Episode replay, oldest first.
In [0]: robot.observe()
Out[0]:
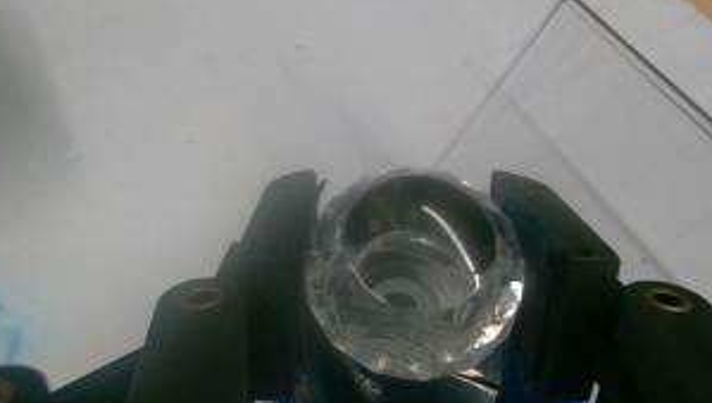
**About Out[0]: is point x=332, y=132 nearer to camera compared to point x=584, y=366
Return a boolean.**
false

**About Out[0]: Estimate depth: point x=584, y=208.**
218 mm from the camera.

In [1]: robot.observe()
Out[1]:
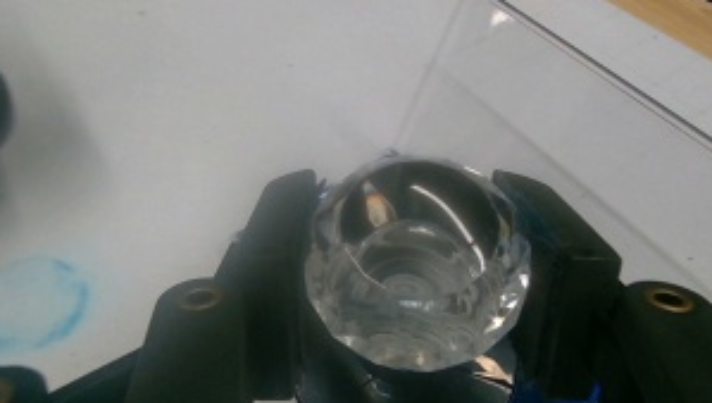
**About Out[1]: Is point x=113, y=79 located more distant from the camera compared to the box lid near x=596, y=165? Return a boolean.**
true

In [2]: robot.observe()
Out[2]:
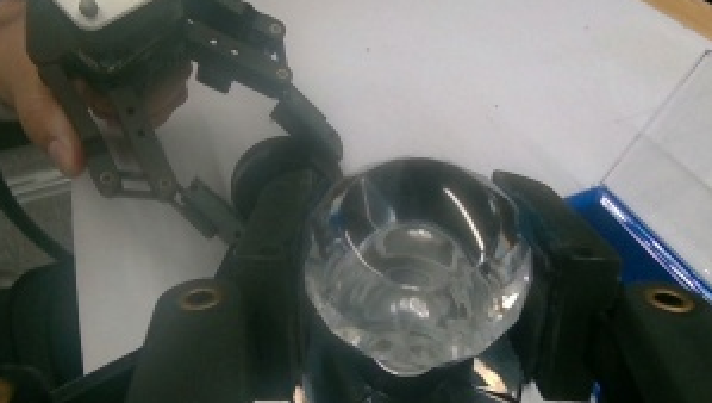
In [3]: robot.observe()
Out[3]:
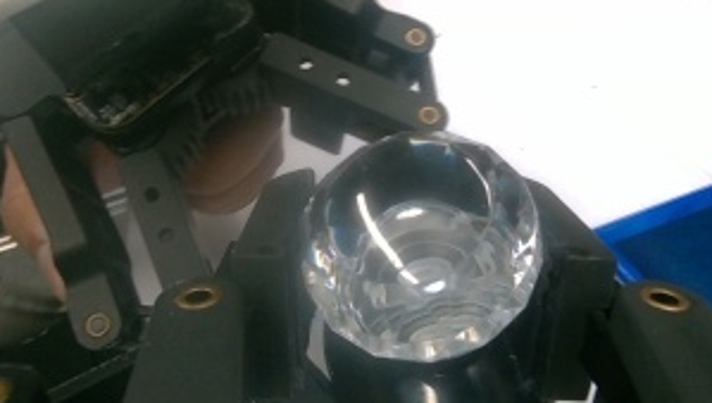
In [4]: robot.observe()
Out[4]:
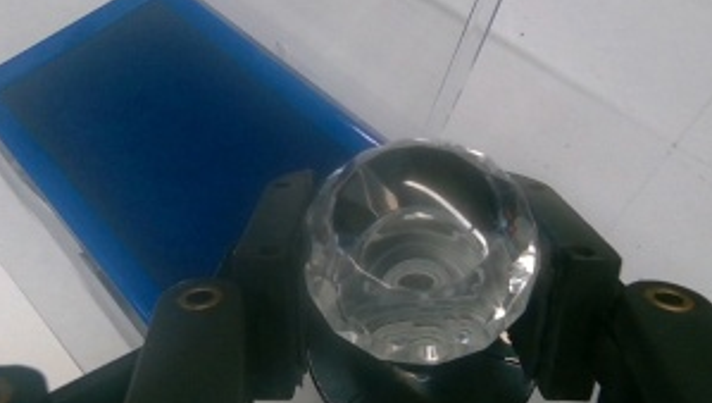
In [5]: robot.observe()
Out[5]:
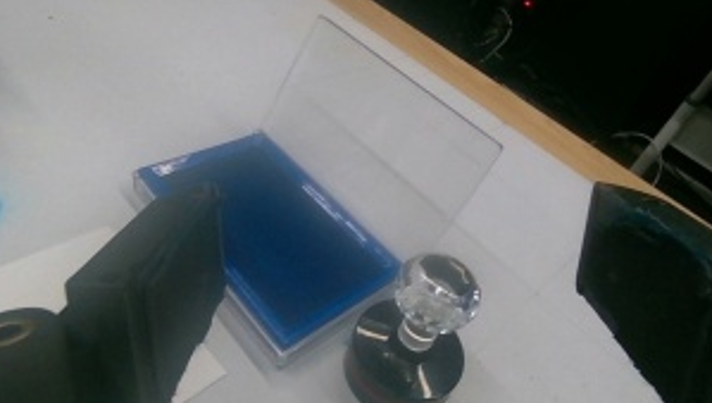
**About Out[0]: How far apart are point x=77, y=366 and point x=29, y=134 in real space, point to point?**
Around 101 mm, point to point.

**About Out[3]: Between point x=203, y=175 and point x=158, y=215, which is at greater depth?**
Point x=203, y=175, by depth.

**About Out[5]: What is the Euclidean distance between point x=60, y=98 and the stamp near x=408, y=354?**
Around 274 mm, point to point.

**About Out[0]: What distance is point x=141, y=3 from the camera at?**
Looks like 255 mm.

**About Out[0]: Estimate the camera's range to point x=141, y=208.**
The camera is 199 mm from point x=141, y=208.

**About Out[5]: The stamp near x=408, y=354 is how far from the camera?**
The stamp near x=408, y=354 sits about 224 mm away.

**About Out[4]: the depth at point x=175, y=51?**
Around 184 mm.

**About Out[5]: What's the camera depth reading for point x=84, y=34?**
About 393 mm from the camera.

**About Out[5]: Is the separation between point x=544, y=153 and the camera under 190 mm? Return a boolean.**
false

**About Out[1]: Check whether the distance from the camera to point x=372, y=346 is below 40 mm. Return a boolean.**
false

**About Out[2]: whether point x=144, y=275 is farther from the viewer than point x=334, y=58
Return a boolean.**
false

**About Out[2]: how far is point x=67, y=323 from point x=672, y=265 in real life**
About 338 mm, straight-line.

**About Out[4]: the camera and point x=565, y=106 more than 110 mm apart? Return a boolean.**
true

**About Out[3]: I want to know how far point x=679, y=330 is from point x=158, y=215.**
~100 mm

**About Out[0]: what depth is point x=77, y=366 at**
The camera is 169 mm from point x=77, y=366.

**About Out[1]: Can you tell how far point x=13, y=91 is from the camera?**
It's 292 mm away.

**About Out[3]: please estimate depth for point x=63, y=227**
110 mm or so.

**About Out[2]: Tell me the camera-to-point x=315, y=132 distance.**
It's roughly 244 mm from the lens.

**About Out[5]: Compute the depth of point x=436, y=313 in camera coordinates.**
195 mm from the camera.

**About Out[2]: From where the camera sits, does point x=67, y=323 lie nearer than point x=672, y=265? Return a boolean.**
false

